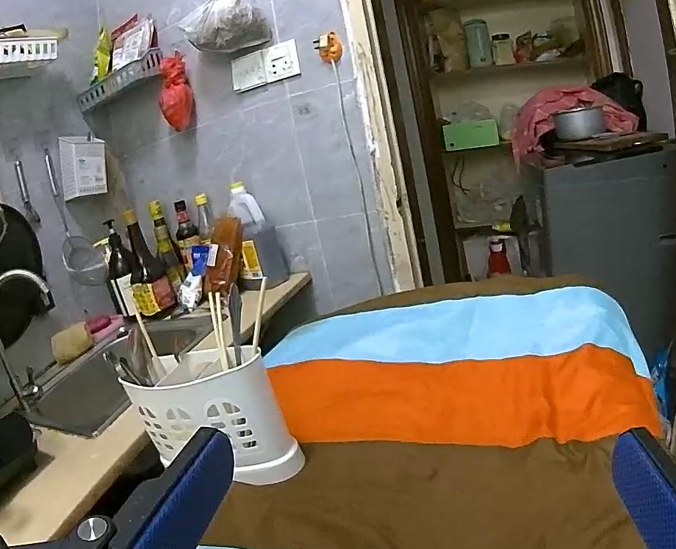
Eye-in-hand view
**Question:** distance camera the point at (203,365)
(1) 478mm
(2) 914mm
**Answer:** 1

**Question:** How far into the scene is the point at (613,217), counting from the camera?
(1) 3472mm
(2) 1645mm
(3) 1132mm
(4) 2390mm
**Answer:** 3

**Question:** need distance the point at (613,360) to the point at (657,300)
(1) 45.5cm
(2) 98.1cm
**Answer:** 2

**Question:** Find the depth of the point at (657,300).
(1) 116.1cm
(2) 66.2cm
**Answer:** 1

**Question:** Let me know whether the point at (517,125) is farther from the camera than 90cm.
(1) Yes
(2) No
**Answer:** 1

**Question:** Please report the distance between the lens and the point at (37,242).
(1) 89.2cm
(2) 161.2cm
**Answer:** 1

